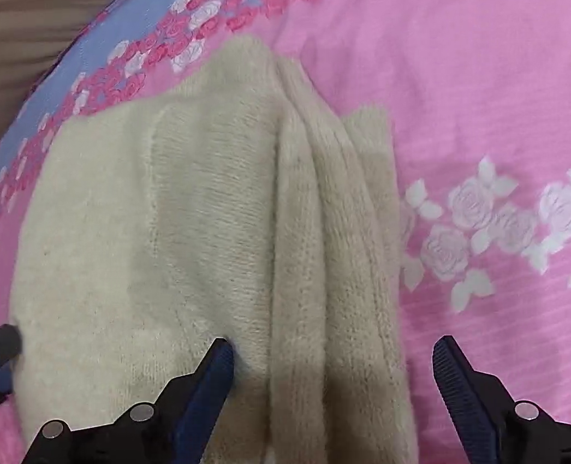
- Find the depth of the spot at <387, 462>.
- around 8.7 centimeters
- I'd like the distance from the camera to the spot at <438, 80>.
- around 14.1 centimeters
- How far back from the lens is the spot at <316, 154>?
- around 12.8 centimeters
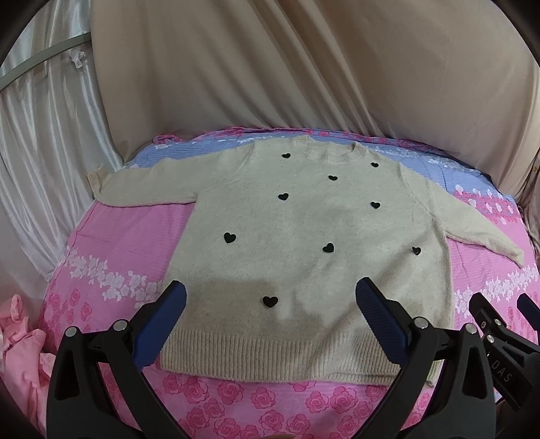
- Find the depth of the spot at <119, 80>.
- around 35.3 centimeters
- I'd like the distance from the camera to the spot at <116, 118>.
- around 41.1 centimeters
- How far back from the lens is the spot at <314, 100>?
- around 48.8 centimeters
